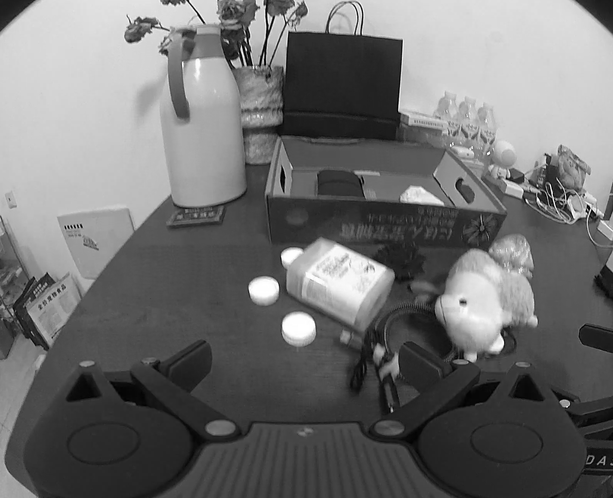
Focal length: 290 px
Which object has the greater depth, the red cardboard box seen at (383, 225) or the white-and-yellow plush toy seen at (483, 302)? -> The red cardboard box
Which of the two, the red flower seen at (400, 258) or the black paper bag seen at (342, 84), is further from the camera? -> The black paper bag
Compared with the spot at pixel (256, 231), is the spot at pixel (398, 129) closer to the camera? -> Nope
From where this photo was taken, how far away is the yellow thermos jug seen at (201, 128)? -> 15.4 inches
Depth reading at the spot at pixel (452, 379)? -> 3.1 inches
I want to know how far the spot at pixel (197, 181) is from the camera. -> 17.1 inches
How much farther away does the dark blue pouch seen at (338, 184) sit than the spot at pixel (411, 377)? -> 11.8 inches
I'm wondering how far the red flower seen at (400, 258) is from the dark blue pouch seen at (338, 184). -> 6.6 inches
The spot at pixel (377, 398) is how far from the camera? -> 7.5 inches
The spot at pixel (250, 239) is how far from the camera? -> 14.9 inches
